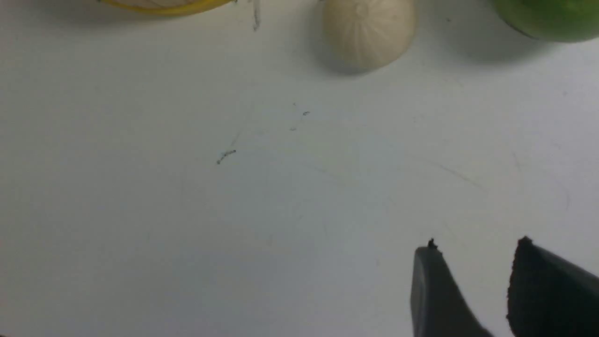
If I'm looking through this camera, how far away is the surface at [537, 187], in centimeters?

24.6

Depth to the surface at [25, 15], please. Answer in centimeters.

32.0

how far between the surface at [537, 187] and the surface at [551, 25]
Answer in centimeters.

9.7

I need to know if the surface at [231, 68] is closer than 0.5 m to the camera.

yep

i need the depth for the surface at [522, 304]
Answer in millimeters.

102

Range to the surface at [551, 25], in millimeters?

188

